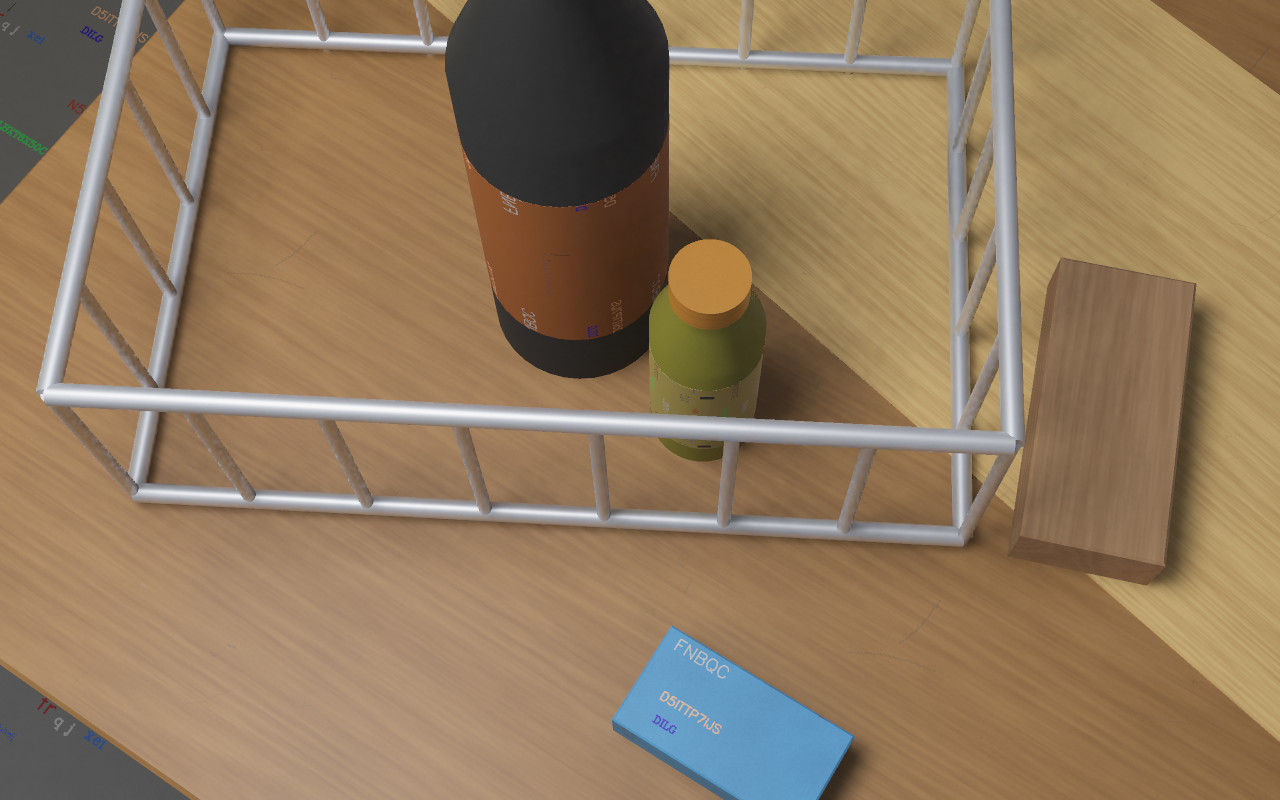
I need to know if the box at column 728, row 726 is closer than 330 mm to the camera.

no

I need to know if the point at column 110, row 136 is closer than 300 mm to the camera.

no

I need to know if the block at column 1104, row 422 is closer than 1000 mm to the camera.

yes

